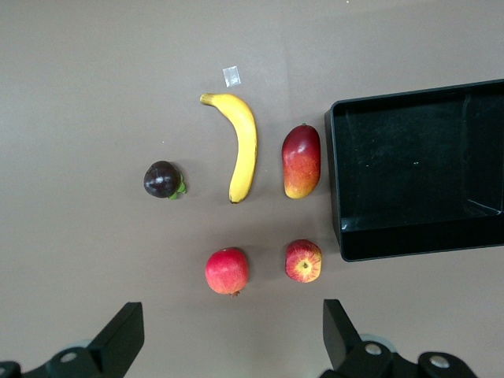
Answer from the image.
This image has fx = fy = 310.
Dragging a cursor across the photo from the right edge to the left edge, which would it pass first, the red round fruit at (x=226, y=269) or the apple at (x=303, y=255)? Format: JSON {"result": "the apple"}
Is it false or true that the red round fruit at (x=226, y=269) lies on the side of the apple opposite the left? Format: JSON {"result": "false"}
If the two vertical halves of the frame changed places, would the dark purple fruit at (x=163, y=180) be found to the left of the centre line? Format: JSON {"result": "no"}
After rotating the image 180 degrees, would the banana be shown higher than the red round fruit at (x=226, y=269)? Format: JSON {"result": "no"}
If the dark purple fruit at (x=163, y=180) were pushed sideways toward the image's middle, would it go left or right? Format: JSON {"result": "right"}
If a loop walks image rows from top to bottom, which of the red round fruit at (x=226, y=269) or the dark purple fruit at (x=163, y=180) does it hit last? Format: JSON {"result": "the red round fruit"}
